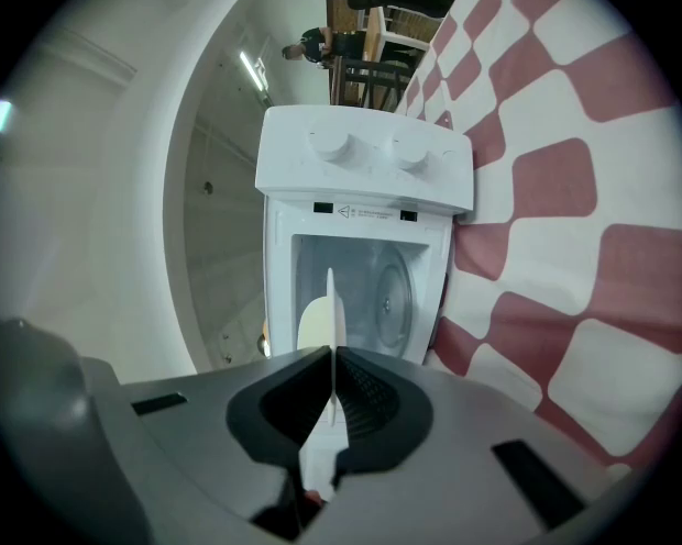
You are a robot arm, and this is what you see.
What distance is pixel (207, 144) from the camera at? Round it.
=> 1.9m.
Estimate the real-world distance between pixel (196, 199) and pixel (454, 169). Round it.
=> 3.2m.
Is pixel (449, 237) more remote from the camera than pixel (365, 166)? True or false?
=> True.
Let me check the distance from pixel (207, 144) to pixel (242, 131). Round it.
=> 1.2m.
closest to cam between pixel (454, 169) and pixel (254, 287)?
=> Pixel (454, 169).
